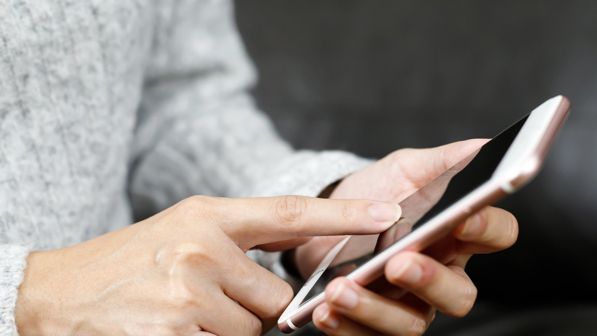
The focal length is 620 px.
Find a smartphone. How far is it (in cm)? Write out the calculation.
Position in the image: (438, 207)
Edge pixels: (278, 321), (568, 112)
Apparent span = √((568 − 278)² + (321 − 112)²) = 357 px
Actual span ≈ 14.0 cm
Distance = focal length × actual span ÷ apparent span = 620 × 14.0 ÷ 357 = 24.3 cm
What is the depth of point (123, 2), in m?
0.330
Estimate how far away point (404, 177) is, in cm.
32.6
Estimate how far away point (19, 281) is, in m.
0.253
